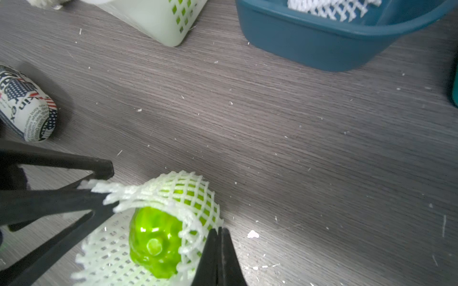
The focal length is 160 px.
Input: Is the gripper going to be short of the dark blue tub @ x=334, y=46 even after moving 32 mm in the direction it points? Write 1 for yes and 0 for no.
Output: 1
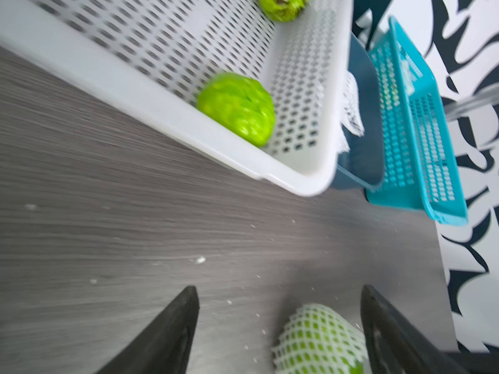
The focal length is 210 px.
Input: Is the gripper going to be short of the white basket @ x=139, y=52 even after moving 60 mm in the direction it points? Write 1 for yes and 0 for no.
Output: 1
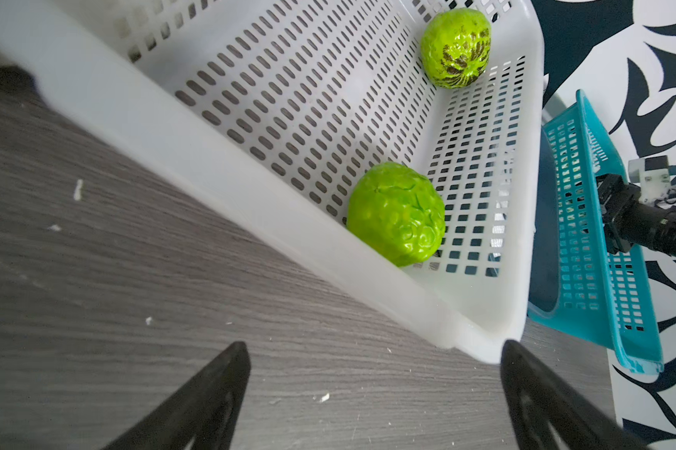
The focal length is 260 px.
Input: Is the gripper going to be short of the bare green custard apple @ x=456, y=38 even after moving 100 mm in the direction it points? Write 1 for yes and 0 for no.
Output: 1
